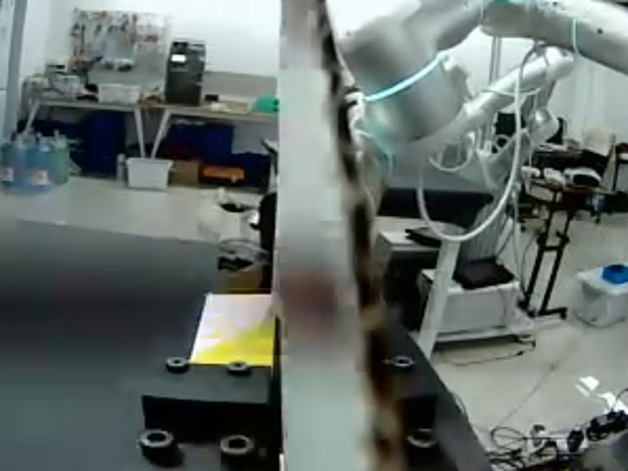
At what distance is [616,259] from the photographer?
11.309 feet

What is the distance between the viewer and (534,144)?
1659mm

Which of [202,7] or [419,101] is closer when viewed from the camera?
[419,101]

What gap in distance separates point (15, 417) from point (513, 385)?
1.769 metres

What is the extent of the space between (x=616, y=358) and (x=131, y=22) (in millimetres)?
5190

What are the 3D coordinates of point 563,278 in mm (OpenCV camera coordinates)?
(1835, 384, 2910)

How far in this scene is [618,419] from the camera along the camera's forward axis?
124.0 centimetres

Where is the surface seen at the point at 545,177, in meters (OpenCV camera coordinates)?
(1.129, -0.241, 1.947)

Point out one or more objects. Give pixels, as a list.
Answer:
- box [309, 87]

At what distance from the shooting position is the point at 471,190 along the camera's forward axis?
1.424 m

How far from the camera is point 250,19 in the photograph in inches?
173.58

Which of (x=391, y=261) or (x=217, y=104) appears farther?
(x=217, y=104)

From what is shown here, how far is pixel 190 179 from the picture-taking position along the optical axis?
13.688ft

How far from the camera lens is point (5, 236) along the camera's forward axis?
566 mm

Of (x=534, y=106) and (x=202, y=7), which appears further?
(x=202, y=7)

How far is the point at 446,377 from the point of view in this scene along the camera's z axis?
168.4cm

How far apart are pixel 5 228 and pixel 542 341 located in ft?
7.189

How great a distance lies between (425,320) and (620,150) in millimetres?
5689
